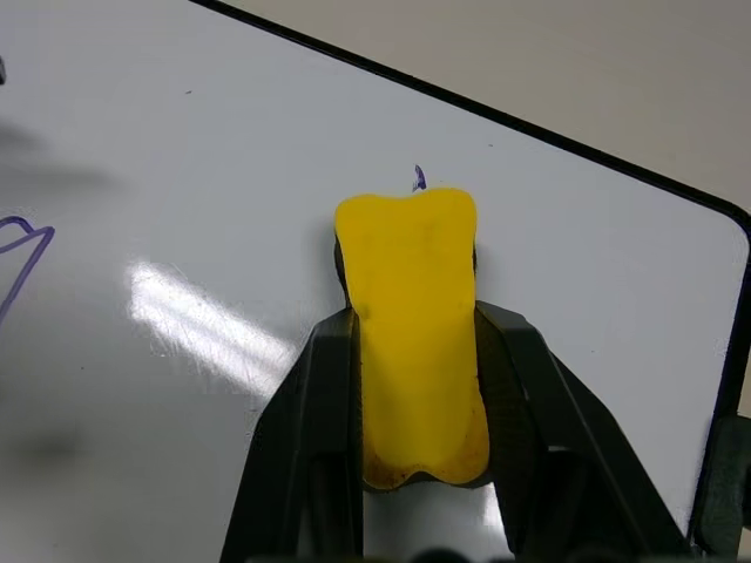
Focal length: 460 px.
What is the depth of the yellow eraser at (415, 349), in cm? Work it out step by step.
Real size ≈ 6.0 cm
Edges: (404, 198), (425, 472)
Size in pixels = √((425 − 404)² + (472 − 198)²) = 275 px
Distance = focal length × real size / size in pixels = 460 × 6.0 / 275 = 10.0 cm
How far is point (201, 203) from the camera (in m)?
0.130
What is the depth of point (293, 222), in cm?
12.8
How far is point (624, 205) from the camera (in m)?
0.131
